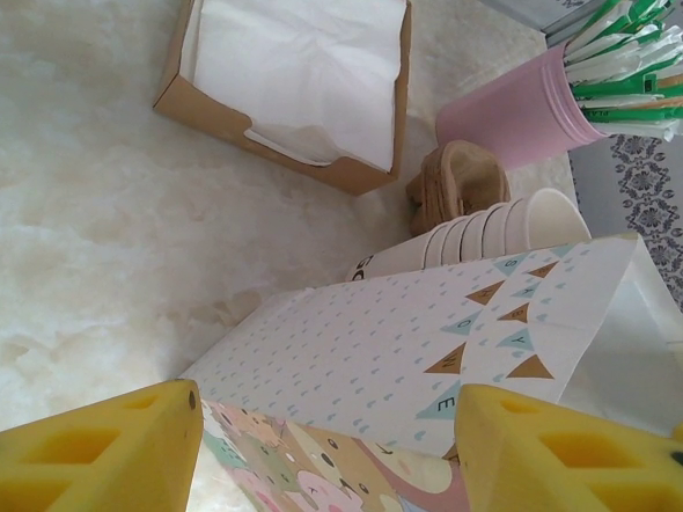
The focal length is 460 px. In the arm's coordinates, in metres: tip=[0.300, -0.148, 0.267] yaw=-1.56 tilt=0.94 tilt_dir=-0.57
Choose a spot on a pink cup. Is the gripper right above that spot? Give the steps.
Pink cup: pixel (524, 117)
Going straight down, the gripper lands at: (92, 379)
Gap right in the picture: about 0.344 m
Gap up in the picture: about 0.254 m
Picture right, in the arm's axes = (cos(yaw), sin(yaw)) = (cos(-1.56), sin(-1.56)) = (0.011, -1.000)
Picture up, in the arm's axes = (-sin(yaw), cos(yaw)) = (1.000, 0.011)
Move = gap right * picture right + gap up * picture up = 0.344 * (0.011, -1.000) + 0.254 * (1.000, 0.011) = (0.258, -0.341) m
New position = tip + move = (0.300, -0.148) + (0.258, -0.341) = (0.558, -0.489) m
Length of the move = sqrt(0.258^2 + (-0.341)^2) = 0.428 m
Lined up (within 0.02 m)? 0.428 >= 0.02, so no
